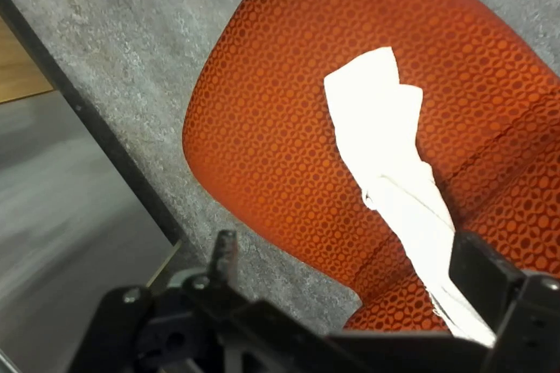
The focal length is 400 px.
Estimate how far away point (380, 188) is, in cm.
60.1
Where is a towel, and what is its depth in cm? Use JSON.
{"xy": [377, 133], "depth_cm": 61.9}
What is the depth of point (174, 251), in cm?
136.0
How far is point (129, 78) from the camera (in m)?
1.249
